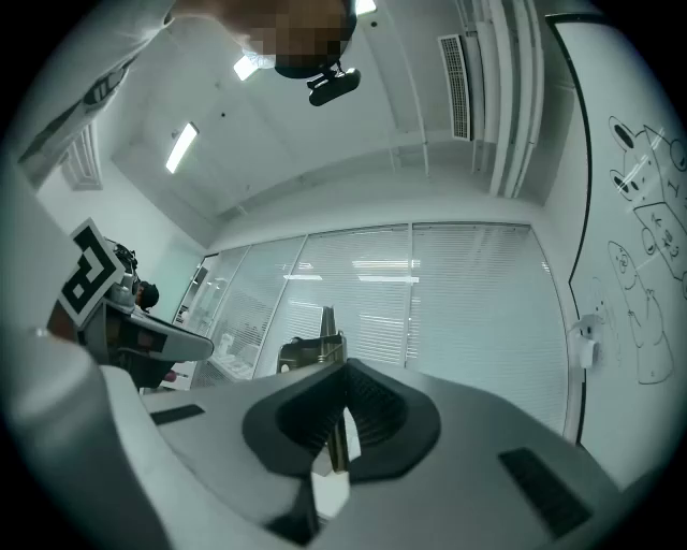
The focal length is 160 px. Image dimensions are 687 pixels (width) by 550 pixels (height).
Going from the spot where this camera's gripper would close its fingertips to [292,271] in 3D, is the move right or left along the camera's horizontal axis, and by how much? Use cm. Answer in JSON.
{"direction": "left", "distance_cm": 54.2}

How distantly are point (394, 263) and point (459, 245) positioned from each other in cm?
54.5

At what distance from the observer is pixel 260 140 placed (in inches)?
74.46

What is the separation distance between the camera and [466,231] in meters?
1.13

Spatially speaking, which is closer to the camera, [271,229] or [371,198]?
[371,198]

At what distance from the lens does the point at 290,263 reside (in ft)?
5.64

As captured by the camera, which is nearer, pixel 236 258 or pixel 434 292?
pixel 434 292

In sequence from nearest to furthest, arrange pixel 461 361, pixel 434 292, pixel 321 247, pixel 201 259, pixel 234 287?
1. pixel 461 361
2. pixel 434 292
3. pixel 321 247
4. pixel 234 287
5. pixel 201 259

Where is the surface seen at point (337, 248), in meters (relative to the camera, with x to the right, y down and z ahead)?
(-0.073, -0.270, 1.560)

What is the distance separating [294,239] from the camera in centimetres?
195.5

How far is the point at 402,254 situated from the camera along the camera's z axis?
125.3 cm

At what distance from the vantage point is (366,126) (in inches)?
60.93

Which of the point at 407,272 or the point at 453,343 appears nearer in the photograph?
the point at 453,343

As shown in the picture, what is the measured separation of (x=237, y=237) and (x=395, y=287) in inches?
121.82

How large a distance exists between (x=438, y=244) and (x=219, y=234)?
4.80 meters

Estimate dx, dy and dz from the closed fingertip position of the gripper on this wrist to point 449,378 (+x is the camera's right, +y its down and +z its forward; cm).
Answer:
(57.4, 50.5, 59.9)

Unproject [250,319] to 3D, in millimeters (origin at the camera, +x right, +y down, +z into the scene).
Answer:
(-987, 452, 1524)

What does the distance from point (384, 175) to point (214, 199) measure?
3871mm

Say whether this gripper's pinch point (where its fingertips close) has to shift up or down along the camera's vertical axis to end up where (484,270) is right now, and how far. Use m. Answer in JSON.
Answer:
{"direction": "up", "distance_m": 0.096}

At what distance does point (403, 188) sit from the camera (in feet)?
5.51

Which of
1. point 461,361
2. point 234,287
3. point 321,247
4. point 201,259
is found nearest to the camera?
point 461,361

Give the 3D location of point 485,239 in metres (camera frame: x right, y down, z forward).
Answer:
(1.117, -0.297, 1.031)

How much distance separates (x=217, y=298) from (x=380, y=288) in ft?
7.71

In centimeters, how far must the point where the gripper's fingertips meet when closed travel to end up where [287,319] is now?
136.7

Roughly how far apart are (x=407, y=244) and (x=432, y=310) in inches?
23.32

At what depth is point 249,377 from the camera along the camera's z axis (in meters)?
1.17

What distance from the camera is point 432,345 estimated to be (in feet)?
2.74
